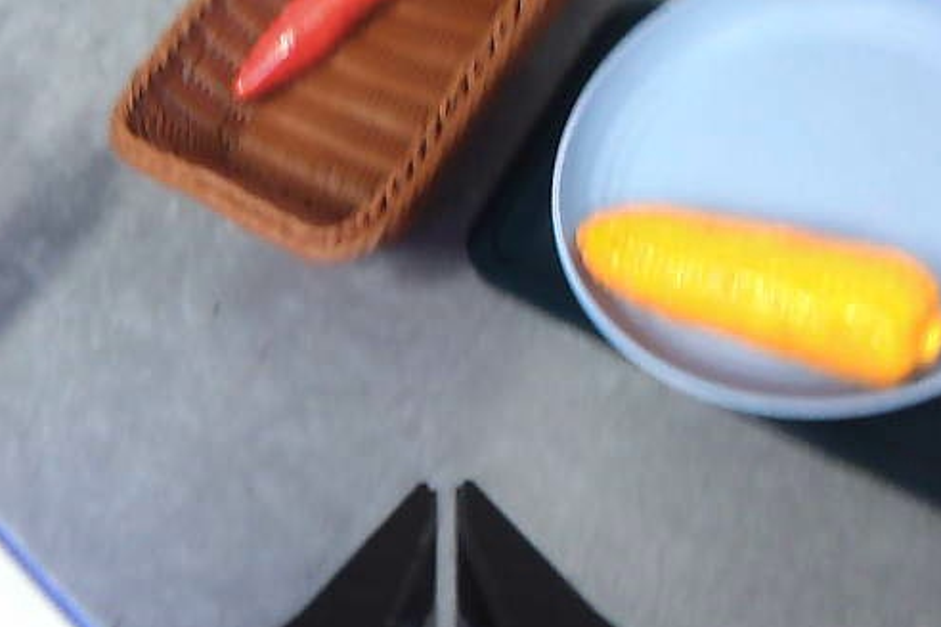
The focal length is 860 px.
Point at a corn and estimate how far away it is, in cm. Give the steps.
Position in the image: (850, 308)
Endpoints: (748, 343), (778, 225)
Span in pixels = √((778 - 748)² + (343 - 225)²) = 122 px
Physical span ≈ 4.4 cm
Depth = focal length · physical span / span in pixels = 860 · 4.4 / 122 = 31.0 cm
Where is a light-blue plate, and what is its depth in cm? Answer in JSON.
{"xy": [840, 88], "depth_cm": 36.6}
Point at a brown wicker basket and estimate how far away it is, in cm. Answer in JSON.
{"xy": [322, 165], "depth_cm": 45.3}
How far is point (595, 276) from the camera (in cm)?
35.0
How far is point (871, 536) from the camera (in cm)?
30.1
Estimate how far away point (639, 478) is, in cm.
33.8
